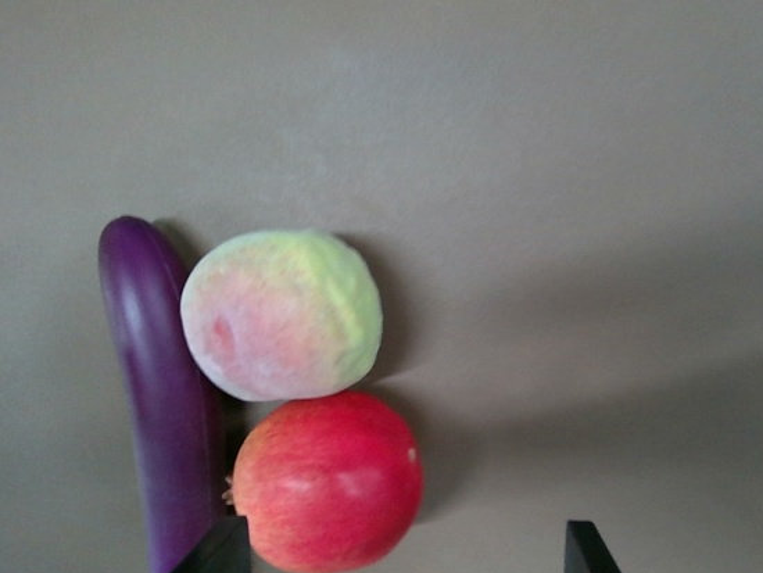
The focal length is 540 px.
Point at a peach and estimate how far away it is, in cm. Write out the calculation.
Pixel: (282, 311)
Endpoints: (182, 320), (380, 308)
Size in the image = sqrt((380 - 182)^2 + (320 - 308)^2) = 198 px
Real size ≈ 7.6 cm
Distance from the camera = focal length * real size / size in the image = 540 * 7.6 / 198 = 20.7 cm
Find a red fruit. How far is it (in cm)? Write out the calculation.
Pixel: (328, 472)
Endpoints: (234, 502), (419, 466)
Size in the image = sqrt((419 - 234)^2 + (502 - 466)^2) = 188 px
Real size ≈ 7.6 cm
Distance from the camera = focal length * real size / size in the image = 540 * 7.6 / 188 = 21.8 cm
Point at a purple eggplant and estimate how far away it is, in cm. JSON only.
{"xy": [174, 401], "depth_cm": 24.2}
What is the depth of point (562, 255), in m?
0.24
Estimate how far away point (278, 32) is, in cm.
23.6
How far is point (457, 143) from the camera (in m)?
0.23
